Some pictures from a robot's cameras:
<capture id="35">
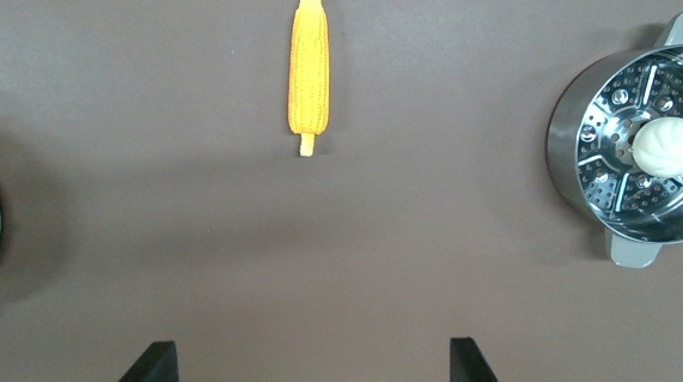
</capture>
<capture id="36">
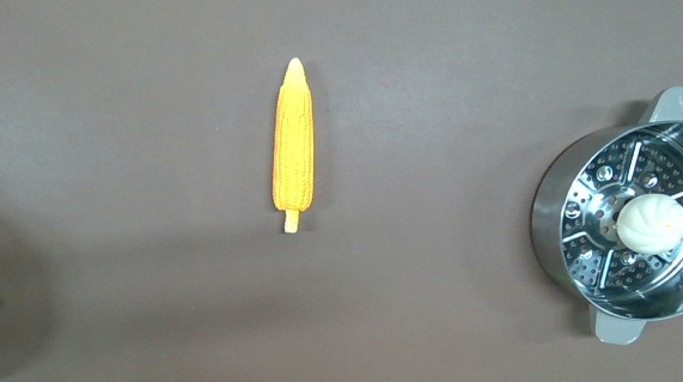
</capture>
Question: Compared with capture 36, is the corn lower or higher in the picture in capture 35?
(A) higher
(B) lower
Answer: A

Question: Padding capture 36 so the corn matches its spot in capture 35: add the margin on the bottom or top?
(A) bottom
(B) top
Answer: A

